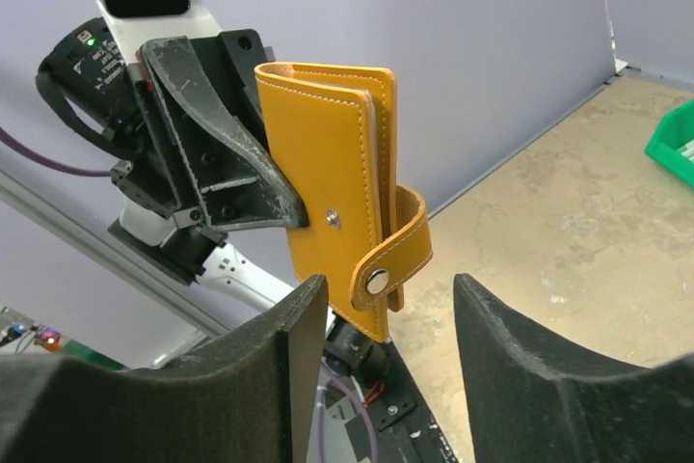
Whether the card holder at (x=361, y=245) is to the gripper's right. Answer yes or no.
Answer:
No
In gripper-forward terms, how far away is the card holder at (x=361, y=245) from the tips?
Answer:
~1.7 cm
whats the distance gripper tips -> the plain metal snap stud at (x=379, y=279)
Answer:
~0.8 cm
